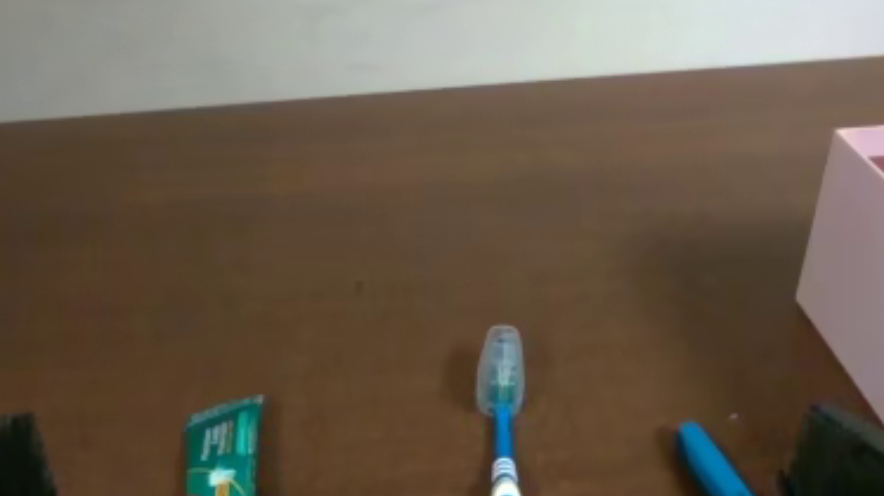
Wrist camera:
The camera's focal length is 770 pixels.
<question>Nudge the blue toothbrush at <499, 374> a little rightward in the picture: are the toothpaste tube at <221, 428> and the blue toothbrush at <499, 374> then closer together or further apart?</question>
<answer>further apart</answer>
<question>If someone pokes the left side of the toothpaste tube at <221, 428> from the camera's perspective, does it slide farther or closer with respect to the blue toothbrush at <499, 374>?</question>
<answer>closer</answer>
